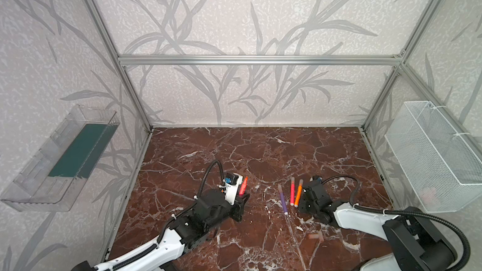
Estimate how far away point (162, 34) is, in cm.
90.1
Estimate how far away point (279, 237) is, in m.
0.865
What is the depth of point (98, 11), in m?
0.815
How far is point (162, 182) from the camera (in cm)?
102.2
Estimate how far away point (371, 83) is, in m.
1.085
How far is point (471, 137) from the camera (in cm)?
69.0
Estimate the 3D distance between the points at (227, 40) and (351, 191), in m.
0.823
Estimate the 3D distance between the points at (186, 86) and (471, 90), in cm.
105.9
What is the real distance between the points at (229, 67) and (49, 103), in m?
0.651
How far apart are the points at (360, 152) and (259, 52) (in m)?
0.683
